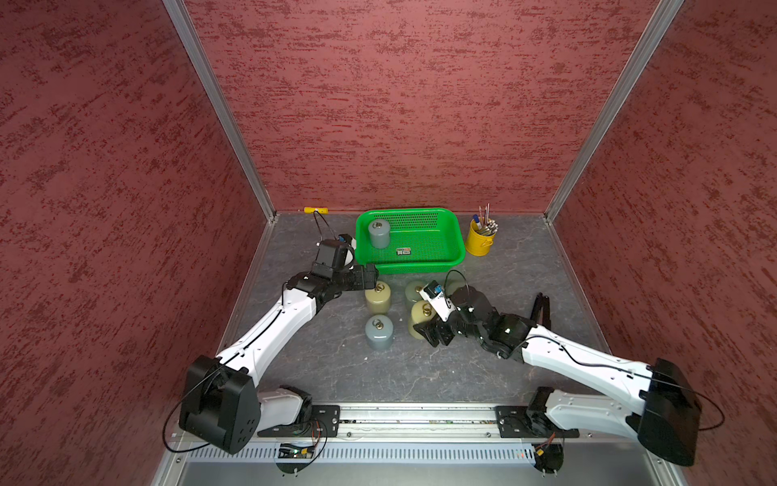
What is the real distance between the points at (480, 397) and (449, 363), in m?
0.12
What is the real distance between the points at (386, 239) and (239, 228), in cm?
52.4
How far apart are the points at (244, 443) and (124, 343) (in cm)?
38.6
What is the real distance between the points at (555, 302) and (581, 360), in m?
0.55
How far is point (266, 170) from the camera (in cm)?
110.8
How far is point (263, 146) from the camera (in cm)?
103.0
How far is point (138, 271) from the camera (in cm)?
63.2
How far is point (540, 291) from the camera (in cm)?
99.5
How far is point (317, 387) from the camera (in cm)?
80.9
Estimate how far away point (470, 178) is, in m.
1.13
